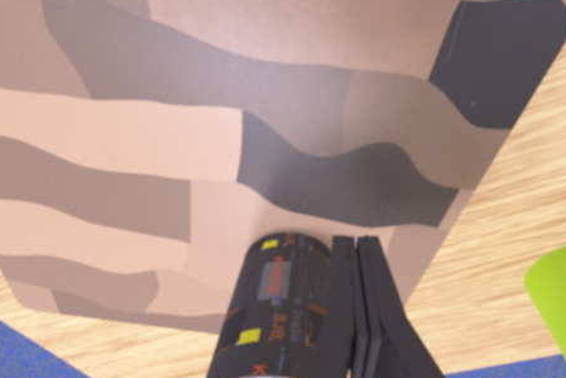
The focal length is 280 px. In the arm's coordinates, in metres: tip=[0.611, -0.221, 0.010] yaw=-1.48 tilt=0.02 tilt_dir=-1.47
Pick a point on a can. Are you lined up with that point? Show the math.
Can: pixel (267, 340)
Where the gripper would land: (336, 152)
Gap right in the image ≈ -0.037 m
Gap up in the image ≈ -0.060 m
Image right, in the arm's axes = (cos(yaw), sin(yaw)) = (cos(-1.48), sin(-1.48)) = (0.091, -0.996)
Image up, in the arm's axes = (-sin(yaw), cos(yaw)) = (0.996, 0.091)
Move = gap right * image right + gap up * image up = -0.037 * (0.091, -0.996) + (-0.060) * (0.996, 0.091) = (-0.063, 0.031) m
Goal = tip + move = (0.611, -0.221) + (-0.063, 0.031) = (0.548, -0.190) m
Length of the move = sqrt((-0.063)^2 + 0.031^2) = 0.070 m
Lined up (within 0.02 m)? 0.070 >= 0.02, so no
